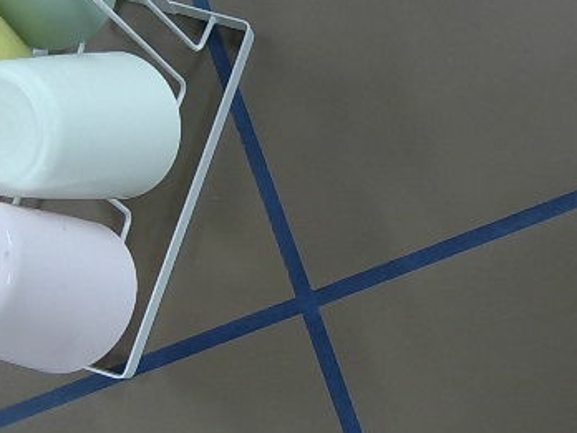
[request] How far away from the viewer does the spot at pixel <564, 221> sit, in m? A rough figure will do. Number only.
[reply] 0.44
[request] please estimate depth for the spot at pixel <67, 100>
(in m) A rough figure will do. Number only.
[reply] 0.33
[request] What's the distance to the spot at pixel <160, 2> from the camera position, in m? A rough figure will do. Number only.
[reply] 0.49
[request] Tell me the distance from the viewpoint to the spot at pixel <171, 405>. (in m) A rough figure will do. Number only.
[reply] 0.45
